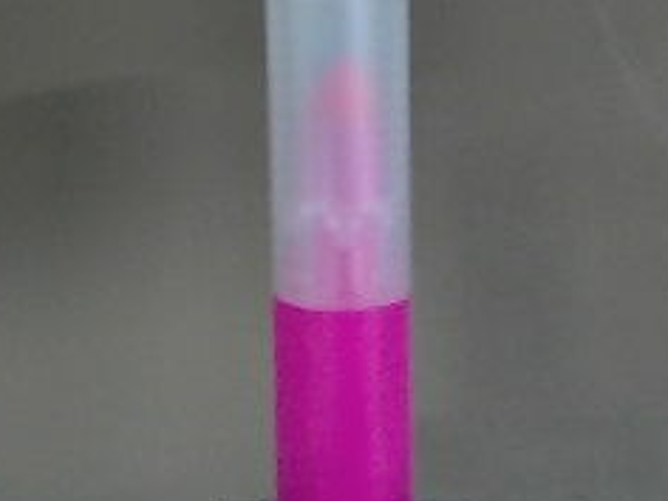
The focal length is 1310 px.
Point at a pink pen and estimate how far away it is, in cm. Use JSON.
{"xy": [335, 26], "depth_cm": 14.0}
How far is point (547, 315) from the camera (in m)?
0.202
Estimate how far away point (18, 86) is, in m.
0.197
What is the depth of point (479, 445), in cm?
20.8
